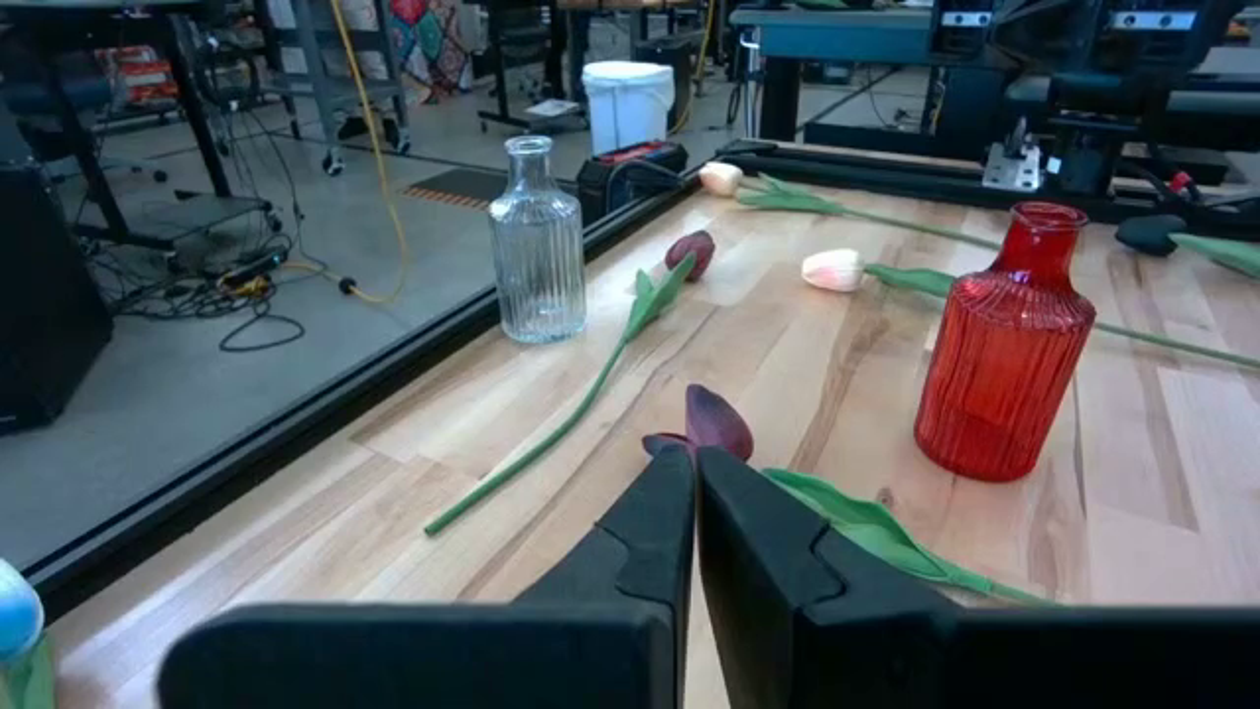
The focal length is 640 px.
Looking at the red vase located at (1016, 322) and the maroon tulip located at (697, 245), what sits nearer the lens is the red vase.
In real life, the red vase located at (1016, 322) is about 131 mm long.
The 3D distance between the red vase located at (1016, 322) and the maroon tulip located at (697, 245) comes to 266 mm.
